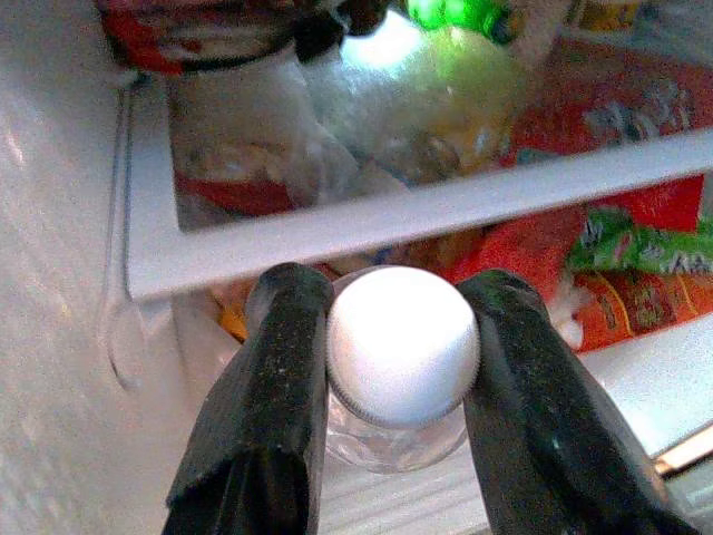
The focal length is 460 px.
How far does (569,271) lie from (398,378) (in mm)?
391

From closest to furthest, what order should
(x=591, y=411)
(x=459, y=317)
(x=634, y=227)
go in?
(x=591, y=411) → (x=459, y=317) → (x=634, y=227)

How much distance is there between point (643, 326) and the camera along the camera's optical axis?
45.7 cm

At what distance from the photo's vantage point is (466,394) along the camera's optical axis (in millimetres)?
79

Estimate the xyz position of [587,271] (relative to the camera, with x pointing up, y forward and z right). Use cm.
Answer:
(-0.5, 43.4, 21.8)

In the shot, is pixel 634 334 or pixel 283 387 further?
pixel 634 334

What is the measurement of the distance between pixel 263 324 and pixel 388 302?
23mm

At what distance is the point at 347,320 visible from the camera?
8.4 cm

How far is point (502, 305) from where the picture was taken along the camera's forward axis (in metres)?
0.082

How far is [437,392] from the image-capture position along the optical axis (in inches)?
3.06

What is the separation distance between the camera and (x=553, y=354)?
69mm

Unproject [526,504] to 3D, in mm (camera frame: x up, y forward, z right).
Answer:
(-33, 63, 23)

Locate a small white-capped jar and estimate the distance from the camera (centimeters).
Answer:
(401,347), 8.1 centimeters

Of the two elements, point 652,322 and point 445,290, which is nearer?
point 445,290

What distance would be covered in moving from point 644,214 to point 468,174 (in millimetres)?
164

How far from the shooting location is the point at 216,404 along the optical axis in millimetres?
64

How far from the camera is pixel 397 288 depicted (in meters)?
0.086

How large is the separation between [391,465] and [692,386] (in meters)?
0.652
